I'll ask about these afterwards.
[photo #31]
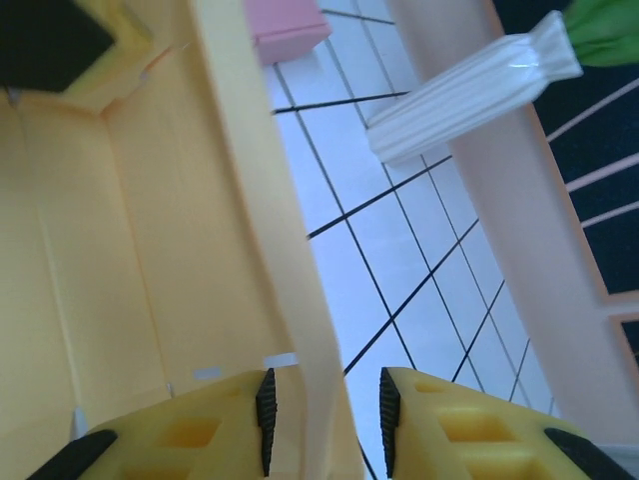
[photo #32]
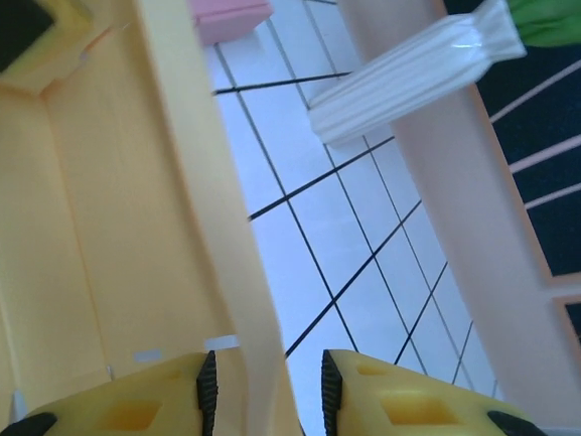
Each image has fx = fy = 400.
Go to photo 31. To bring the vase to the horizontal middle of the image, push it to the left.
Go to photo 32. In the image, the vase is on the right.
